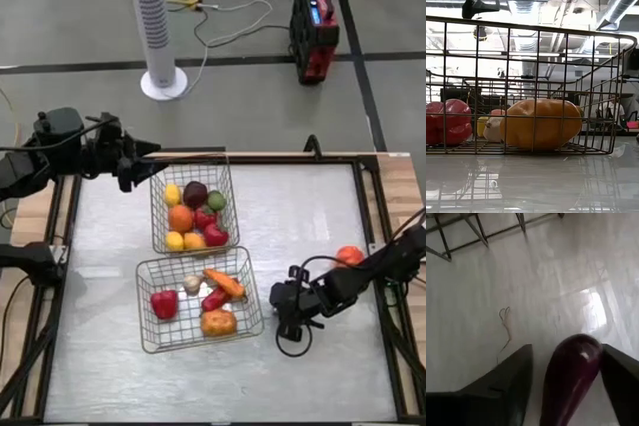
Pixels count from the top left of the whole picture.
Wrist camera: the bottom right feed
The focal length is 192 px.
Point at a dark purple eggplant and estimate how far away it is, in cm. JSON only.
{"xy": [570, 372], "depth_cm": 9.4}
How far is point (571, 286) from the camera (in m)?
0.12
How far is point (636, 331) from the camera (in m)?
0.12
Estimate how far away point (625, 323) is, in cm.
11.6
